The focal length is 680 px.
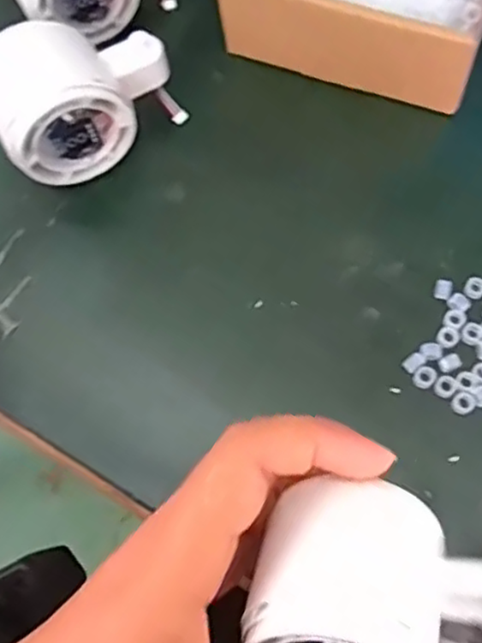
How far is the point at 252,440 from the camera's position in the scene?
0.20m

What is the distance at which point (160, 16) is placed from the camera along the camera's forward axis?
38.2cm

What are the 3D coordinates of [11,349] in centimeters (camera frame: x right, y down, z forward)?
(-10.1, 1.2, 31.4)

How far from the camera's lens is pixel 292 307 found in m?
0.31

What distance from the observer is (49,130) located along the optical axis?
308 millimetres

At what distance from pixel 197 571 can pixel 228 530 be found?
0.01m

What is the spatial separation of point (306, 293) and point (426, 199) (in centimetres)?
7.9

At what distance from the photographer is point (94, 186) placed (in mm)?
343

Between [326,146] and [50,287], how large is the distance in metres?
0.15

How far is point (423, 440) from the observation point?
0.29m

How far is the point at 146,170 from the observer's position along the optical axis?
34.6cm

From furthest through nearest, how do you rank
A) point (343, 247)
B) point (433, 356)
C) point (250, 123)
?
point (250, 123) → point (343, 247) → point (433, 356)

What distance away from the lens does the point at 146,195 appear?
1.120ft

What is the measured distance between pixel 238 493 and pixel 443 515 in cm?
12.1

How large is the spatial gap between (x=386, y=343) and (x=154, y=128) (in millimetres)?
163

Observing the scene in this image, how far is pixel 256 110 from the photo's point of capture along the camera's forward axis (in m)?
0.36

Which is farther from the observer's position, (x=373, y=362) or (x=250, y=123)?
(x=250, y=123)

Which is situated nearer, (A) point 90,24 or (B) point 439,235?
(B) point 439,235

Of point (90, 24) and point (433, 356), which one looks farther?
point (90, 24)

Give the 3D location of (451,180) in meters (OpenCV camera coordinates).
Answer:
(0.106, -0.071, 0.330)

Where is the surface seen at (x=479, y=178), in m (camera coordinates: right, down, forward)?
(0.120, -0.072, 0.328)

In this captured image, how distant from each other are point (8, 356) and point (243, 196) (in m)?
0.13

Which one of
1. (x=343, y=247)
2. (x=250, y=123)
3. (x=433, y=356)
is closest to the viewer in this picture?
(x=433, y=356)
